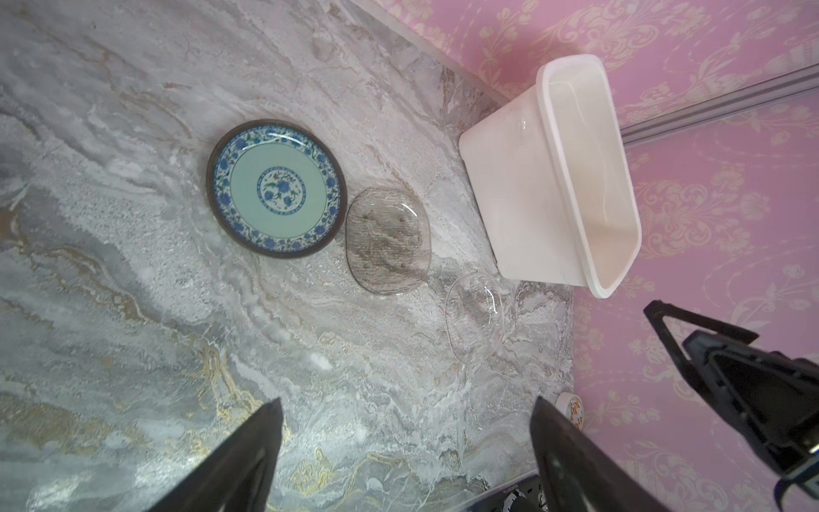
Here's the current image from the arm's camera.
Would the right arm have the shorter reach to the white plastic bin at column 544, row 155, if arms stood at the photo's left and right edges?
Yes

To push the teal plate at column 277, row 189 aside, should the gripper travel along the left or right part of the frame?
Left

